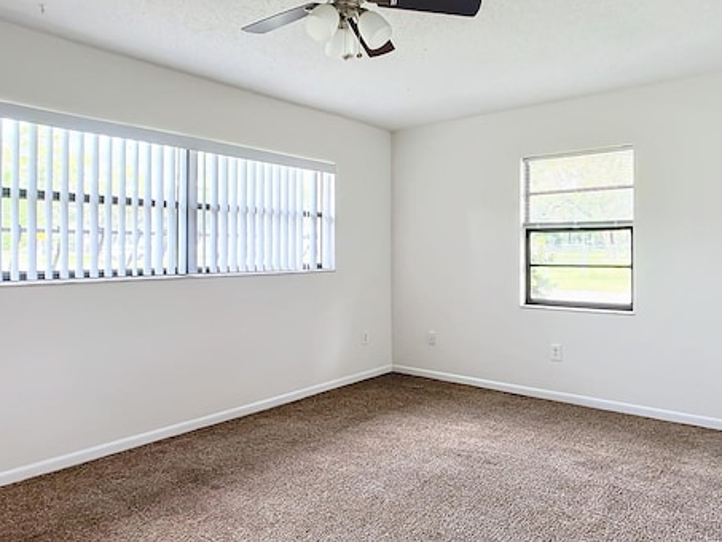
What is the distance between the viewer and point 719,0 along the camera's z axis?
8.29ft

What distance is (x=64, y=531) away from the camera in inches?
101

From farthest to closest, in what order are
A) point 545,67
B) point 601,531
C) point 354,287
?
point 354,287 → point 545,67 → point 601,531

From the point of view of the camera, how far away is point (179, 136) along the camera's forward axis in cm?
382

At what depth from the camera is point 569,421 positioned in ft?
12.7

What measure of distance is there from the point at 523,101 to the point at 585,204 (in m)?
0.99

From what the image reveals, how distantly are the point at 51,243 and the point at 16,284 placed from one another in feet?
0.97

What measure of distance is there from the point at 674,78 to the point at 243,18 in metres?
2.98

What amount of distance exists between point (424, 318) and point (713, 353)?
2491 millimetres

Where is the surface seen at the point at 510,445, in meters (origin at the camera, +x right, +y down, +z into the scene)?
(0.97, 1.12, 3.45)

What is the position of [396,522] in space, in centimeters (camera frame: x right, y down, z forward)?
(17, 116, 253)

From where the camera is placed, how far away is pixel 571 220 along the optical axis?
441cm

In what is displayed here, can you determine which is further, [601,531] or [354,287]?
[354,287]

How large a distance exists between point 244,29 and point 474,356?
11.3 ft

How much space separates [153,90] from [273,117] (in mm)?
998

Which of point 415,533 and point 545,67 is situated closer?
point 415,533

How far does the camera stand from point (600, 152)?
13.8 ft

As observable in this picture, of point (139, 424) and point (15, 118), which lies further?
point (139, 424)

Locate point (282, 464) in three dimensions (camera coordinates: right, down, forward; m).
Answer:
(-0.45, 1.14, 3.27)

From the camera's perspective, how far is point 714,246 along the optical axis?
3607 mm

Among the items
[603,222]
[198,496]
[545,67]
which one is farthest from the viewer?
[603,222]

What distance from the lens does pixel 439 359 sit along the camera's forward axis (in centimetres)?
523

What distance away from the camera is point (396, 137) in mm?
5488
